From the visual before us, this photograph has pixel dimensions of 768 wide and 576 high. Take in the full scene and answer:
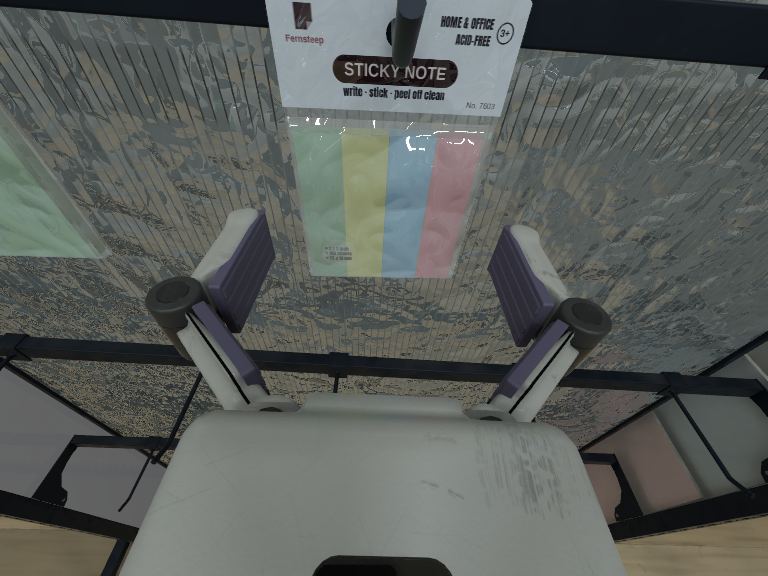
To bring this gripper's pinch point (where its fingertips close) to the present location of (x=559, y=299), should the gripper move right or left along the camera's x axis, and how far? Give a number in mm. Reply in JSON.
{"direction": "right", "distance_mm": 57}

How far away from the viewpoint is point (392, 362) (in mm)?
357

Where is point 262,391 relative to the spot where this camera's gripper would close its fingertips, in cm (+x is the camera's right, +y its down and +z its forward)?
(-3.1, 4.7, -5.5)

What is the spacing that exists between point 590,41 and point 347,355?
1.038 ft

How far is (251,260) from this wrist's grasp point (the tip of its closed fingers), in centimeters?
5.4

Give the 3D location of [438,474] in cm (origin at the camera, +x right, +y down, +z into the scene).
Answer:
(0.9, 3.0, 5.0)

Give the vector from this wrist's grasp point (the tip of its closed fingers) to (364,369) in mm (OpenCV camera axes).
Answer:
(-22, 113, 218)

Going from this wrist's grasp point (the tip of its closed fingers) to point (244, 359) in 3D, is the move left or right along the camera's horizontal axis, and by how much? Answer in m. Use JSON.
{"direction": "left", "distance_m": 0.035}

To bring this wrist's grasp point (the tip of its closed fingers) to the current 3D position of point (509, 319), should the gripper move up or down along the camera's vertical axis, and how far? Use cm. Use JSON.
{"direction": "down", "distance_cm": 3.3}

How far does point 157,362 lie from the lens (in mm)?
348

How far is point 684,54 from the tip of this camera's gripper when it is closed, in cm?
16.3

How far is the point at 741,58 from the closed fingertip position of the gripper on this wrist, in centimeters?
18.6

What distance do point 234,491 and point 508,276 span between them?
0.108 m

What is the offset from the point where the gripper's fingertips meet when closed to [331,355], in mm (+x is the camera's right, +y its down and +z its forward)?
(-60, 97, 220)

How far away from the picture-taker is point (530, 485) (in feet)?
0.162

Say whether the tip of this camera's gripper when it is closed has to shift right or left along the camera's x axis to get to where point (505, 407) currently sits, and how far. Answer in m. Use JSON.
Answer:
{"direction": "right", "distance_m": 0.031}

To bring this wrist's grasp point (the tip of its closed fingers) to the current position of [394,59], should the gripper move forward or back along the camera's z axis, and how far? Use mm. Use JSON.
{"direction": "back", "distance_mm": 68}

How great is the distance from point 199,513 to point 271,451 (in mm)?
12

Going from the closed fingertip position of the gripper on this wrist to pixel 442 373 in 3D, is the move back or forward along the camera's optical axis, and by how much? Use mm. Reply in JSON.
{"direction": "forward", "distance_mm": 222}

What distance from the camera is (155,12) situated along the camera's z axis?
0.135m
